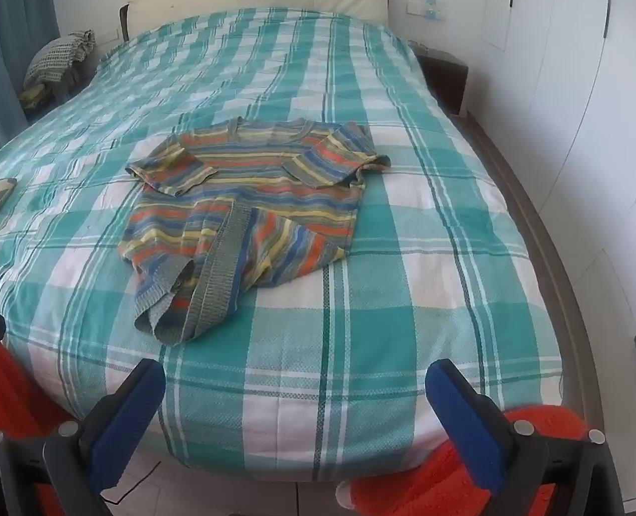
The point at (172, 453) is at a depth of 290 mm.
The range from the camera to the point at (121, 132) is 656 mm.
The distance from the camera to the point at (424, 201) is 449 mm.
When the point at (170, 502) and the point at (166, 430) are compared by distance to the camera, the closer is the point at (166, 430).
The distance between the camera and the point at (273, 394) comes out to 283 mm.
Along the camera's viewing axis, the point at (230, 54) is 1171 mm out.
